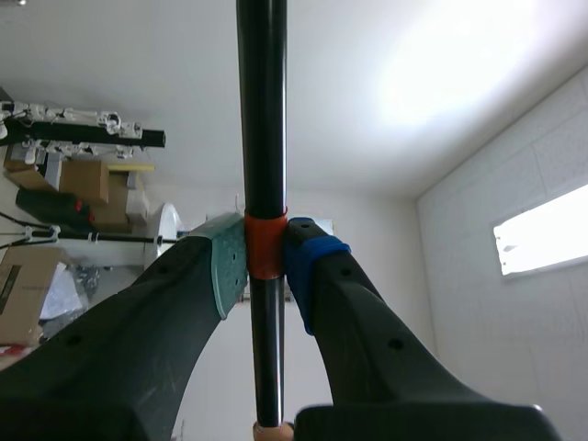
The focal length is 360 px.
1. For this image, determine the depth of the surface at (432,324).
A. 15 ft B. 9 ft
B. 9 ft
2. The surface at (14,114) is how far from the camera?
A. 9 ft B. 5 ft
B. 5 ft
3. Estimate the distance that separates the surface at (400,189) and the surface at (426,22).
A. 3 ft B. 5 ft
B. 5 ft
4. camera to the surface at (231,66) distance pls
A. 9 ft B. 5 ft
B. 5 ft
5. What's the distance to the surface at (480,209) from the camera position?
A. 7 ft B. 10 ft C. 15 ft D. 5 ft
A. 7 ft
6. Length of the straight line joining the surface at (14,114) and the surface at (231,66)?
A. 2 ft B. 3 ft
B. 3 ft
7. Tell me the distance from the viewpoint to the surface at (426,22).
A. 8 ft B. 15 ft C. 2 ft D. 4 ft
D. 4 ft
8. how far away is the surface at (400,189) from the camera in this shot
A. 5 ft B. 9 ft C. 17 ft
B. 9 ft
